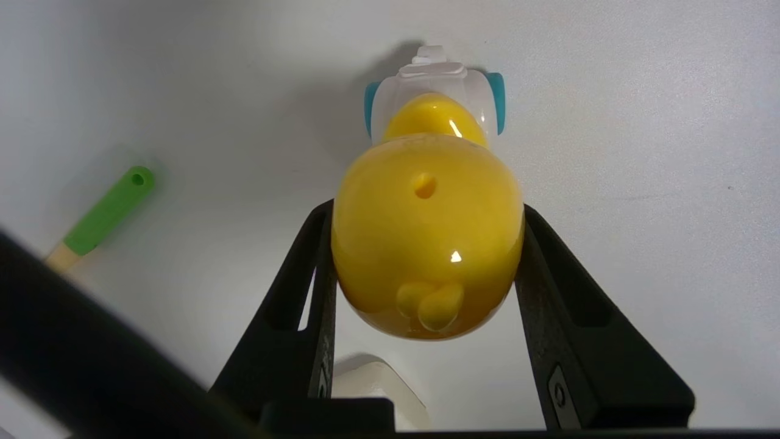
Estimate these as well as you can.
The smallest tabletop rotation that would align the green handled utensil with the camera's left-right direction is 38 degrees.
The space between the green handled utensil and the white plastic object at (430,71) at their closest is 12.9 cm.
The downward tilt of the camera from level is 65 degrees.
